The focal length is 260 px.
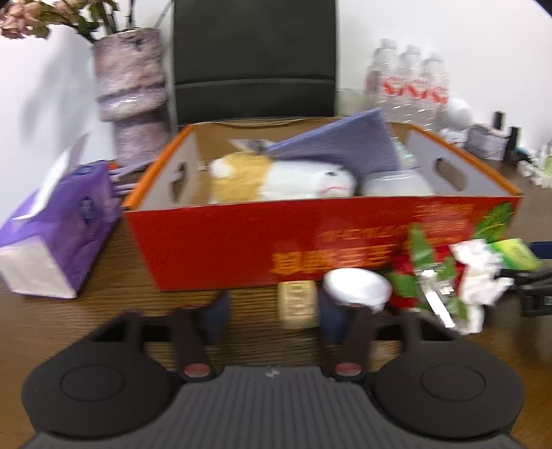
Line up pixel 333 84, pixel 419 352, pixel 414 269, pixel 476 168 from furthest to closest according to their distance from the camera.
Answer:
pixel 333 84 → pixel 476 168 → pixel 414 269 → pixel 419 352

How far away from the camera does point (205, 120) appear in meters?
0.365

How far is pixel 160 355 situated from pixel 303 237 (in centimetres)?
11.4

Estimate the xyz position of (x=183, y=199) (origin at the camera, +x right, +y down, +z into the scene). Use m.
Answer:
(-0.093, -0.033, 0.251)

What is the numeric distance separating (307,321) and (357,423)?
0.110 metres

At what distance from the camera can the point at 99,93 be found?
0.992 ft

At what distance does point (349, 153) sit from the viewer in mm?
198

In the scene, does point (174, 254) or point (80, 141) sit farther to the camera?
point (80, 141)

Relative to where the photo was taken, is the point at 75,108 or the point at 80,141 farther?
the point at 75,108

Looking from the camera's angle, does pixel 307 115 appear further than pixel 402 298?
Yes

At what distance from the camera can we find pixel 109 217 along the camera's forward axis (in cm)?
23.3

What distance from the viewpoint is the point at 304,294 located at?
0.162 metres

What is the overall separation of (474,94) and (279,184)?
0.683 m

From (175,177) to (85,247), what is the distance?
0.109 meters

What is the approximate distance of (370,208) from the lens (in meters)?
0.144

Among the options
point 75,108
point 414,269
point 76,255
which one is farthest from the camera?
point 75,108

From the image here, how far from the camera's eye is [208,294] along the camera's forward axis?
0.576ft

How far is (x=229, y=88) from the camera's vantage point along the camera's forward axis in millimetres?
344

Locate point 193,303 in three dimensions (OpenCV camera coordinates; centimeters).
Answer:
(-5.7, 5.0, 16.9)

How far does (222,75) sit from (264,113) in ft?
0.298

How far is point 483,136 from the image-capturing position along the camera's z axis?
0.468 metres

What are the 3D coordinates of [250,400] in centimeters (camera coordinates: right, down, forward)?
(-0.5, 3.7, 4.8)

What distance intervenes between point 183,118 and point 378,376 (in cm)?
40.5
